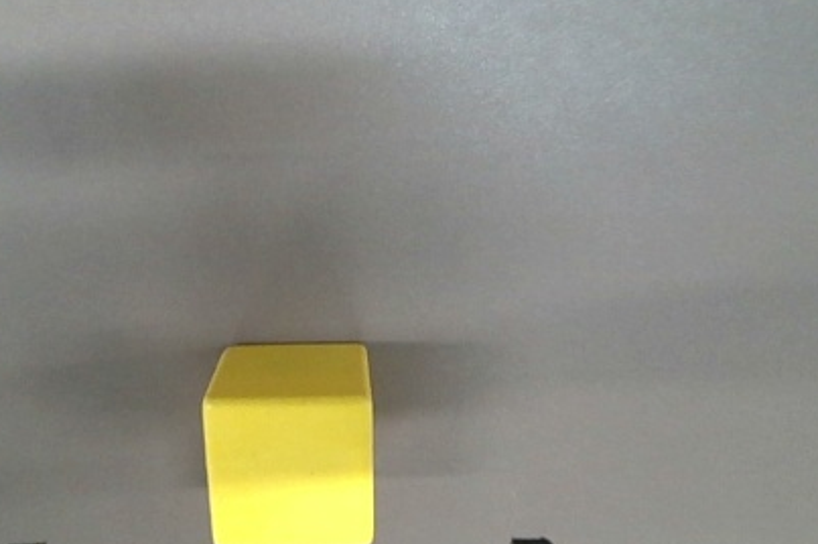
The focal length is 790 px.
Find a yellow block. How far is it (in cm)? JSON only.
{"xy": [287, 449], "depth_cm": 22.9}
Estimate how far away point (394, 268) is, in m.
0.265
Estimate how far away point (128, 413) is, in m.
0.280
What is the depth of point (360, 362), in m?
0.253
